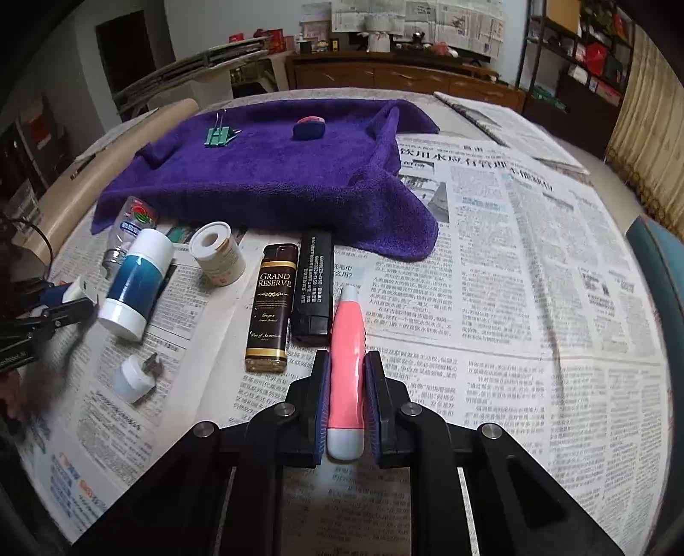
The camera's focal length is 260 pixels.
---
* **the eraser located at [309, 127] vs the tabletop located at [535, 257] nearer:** the tabletop
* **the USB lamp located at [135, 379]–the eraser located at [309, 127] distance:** 28.0 cm
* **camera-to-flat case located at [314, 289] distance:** 14.1 cm
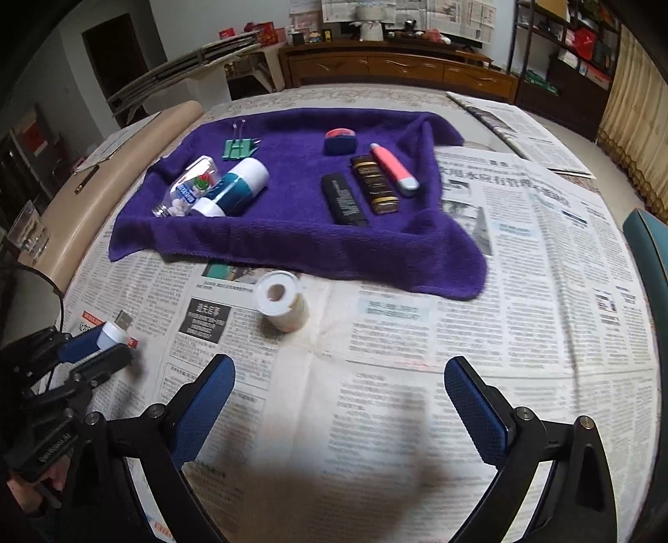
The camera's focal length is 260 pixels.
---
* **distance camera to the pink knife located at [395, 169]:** 21.7 cm
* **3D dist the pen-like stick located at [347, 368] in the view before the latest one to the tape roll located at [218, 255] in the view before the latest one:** 9.6 cm
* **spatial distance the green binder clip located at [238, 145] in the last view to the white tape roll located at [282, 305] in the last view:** 24.2 cm
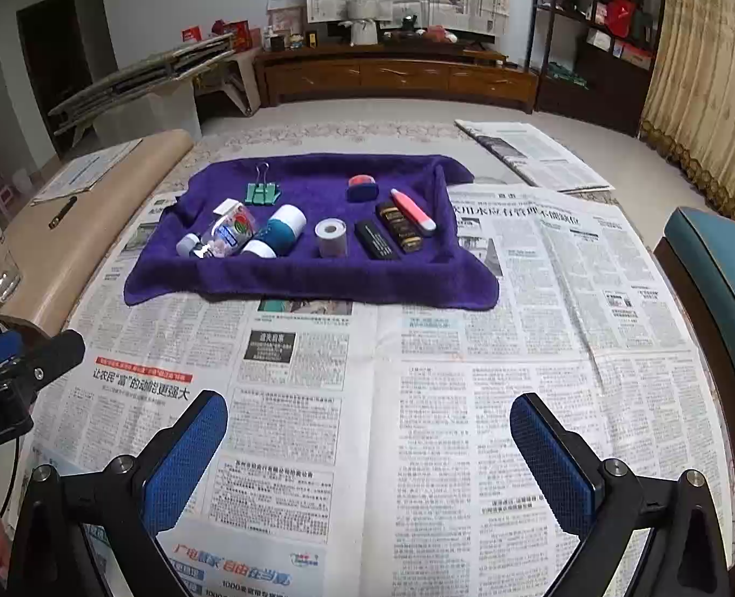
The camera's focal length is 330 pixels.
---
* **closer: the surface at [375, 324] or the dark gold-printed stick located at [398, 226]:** the surface at [375, 324]
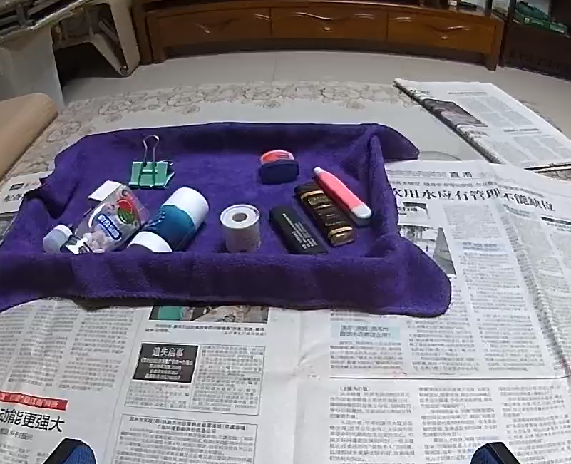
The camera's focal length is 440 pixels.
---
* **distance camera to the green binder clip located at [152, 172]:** 42.8 cm
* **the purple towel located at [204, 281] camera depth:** 30.7 cm
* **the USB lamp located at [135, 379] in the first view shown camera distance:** 10.4 cm
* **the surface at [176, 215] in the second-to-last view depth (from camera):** 35.2 cm
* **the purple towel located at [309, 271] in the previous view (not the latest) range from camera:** 28.4 cm
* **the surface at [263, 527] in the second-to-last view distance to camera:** 17.9 cm
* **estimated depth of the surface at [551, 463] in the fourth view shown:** 20.9 cm
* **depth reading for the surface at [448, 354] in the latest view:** 27.7 cm
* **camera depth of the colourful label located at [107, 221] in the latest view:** 34.7 cm
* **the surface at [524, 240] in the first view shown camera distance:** 17.1 cm
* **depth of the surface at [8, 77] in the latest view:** 127.6 cm
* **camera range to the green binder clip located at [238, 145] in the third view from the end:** 26.8 cm
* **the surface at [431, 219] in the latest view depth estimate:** 38.9 cm
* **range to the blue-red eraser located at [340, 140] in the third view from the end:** 24.2 cm
